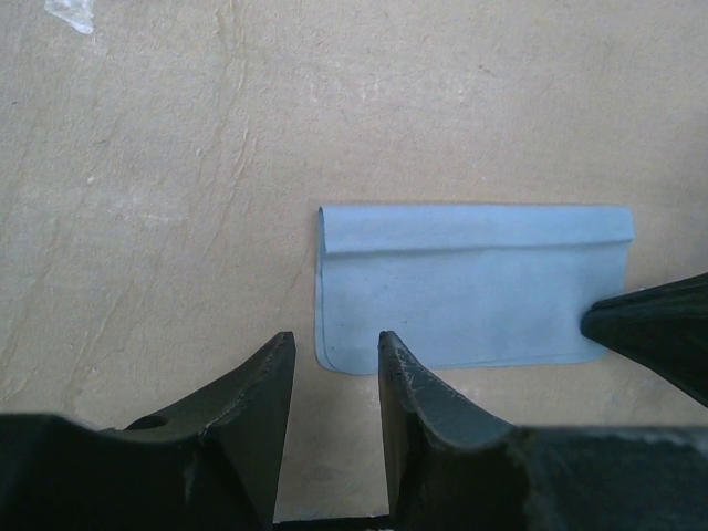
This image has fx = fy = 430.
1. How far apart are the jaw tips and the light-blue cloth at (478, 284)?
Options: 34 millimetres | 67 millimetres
67 millimetres
